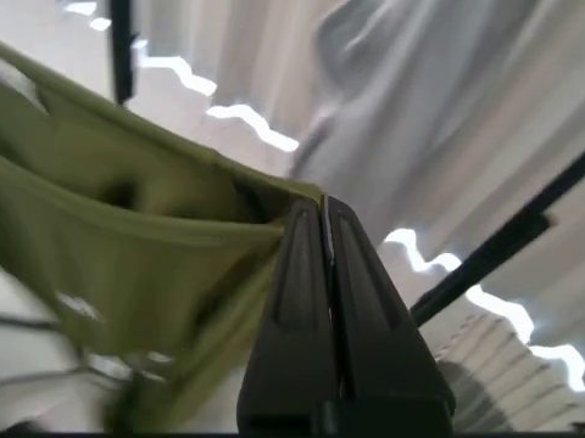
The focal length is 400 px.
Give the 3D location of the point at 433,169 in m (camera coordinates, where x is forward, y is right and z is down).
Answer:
(1.186, 0.424, -0.149)

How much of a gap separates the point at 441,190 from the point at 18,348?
119.1 centimetres

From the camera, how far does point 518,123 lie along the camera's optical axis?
0.987m

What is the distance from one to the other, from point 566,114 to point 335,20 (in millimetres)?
643

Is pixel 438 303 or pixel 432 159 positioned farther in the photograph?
pixel 432 159

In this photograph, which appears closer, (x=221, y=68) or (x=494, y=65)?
(x=494, y=65)

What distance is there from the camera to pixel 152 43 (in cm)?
159.2

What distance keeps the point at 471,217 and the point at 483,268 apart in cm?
71.9

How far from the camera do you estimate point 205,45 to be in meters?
1.487

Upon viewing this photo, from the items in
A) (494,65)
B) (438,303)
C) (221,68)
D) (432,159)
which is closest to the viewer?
(438,303)

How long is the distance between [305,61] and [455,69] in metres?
0.480

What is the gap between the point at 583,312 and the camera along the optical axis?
3.841 feet

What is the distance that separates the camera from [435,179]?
3.929 feet

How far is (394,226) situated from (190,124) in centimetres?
82.3

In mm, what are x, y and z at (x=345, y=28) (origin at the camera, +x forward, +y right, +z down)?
(1124, 152, -547)

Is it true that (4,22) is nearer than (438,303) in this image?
No

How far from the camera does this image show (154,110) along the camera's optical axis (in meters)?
1.435

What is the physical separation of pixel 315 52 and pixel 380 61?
22.0cm

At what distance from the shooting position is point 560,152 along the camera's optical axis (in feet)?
3.179

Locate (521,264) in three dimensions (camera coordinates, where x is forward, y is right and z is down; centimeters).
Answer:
(119.5, 69.6, 13.9)

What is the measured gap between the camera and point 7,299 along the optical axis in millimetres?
919

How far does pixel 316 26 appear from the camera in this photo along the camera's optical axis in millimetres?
1180

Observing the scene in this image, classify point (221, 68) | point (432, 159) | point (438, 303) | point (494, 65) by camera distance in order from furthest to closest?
point (221, 68) > point (432, 159) > point (494, 65) > point (438, 303)
